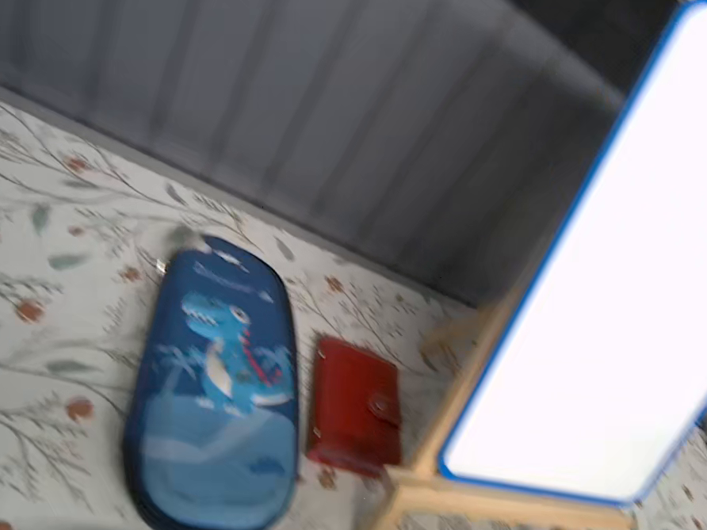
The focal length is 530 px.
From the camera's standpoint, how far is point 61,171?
1.499 feet

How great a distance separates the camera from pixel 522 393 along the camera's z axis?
330mm

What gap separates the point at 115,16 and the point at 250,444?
0.346 m

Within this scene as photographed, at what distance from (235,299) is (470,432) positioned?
19.8cm

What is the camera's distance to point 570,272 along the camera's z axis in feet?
0.989

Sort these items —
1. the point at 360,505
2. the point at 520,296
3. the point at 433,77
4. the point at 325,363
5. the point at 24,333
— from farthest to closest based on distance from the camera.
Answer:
1. the point at 433,77
2. the point at 325,363
3. the point at 360,505
4. the point at 24,333
5. the point at 520,296

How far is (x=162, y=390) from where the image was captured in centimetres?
34.1

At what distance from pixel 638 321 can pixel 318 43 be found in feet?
1.087

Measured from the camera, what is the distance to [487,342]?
1.043ft

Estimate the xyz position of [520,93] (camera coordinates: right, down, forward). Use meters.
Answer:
(0.156, -0.146, 0.492)

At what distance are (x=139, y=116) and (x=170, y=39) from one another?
3.24 inches

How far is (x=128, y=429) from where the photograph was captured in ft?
1.074

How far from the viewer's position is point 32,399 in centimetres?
33.5

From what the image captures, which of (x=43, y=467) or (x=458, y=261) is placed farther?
(x=458, y=261)

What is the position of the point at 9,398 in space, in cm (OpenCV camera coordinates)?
(-20.0, 7.5, 32.9)

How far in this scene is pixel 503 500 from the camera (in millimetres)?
342

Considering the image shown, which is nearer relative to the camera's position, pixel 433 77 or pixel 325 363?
pixel 325 363

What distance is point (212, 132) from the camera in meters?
0.532

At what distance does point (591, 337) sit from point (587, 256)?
0.184 feet

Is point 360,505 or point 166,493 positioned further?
point 360,505

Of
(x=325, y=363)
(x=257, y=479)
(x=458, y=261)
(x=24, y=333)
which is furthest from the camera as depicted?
(x=458, y=261)

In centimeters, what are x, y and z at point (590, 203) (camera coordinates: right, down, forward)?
(13.2, -3.1, 28.6)

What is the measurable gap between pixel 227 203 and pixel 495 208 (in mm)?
278
